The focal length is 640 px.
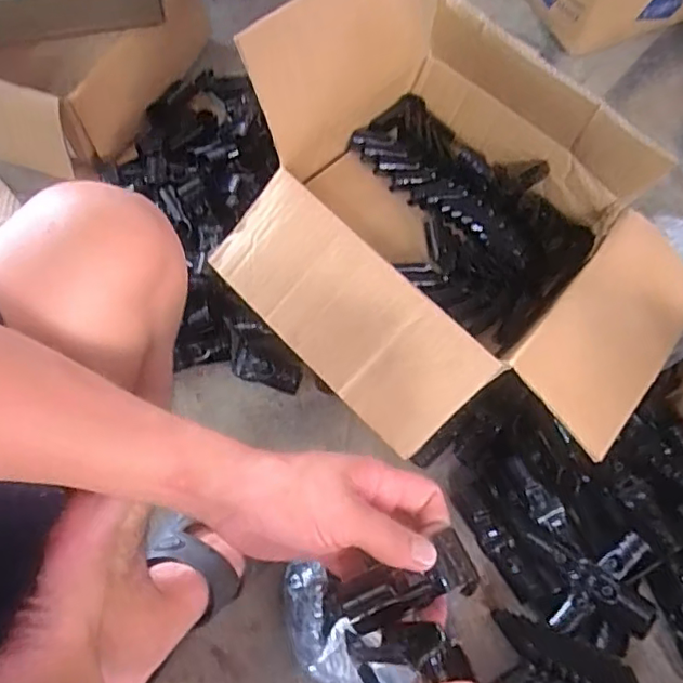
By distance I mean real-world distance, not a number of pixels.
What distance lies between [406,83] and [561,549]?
580 mm

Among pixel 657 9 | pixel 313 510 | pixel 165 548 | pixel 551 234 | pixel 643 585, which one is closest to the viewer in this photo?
pixel 313 510

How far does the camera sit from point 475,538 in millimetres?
735

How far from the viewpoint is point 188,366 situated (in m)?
0.79

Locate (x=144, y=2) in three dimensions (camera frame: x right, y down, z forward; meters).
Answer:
(-0.259, -0.447, 0.799)

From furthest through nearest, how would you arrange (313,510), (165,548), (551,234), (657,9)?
1. (657,9)
2. (551,234)
3. (165,548)
4. (313,510)

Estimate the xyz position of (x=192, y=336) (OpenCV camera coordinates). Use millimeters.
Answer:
(-189, -7, 790)

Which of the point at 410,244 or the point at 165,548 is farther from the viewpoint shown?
the point at 410,244

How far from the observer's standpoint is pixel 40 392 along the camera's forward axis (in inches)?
13.49

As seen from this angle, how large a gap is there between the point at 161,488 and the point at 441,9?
604 mm

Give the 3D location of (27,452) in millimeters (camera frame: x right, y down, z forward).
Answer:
(-176, 62, 346)

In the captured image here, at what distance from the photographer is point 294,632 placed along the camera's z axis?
0.65 m

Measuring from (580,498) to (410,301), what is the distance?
1.125 ft

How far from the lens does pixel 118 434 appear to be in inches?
13.99

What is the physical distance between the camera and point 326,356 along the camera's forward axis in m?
0.68

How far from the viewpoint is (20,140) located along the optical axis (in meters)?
0.84

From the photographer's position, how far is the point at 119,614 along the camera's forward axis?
0.56 meters

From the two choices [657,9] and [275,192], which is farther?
[657,9]

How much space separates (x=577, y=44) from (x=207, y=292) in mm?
735

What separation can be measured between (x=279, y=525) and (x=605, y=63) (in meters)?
1.00

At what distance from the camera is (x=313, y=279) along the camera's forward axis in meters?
0.67

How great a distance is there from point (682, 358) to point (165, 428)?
0.66m

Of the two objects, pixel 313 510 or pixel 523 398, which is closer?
pixel 313 510
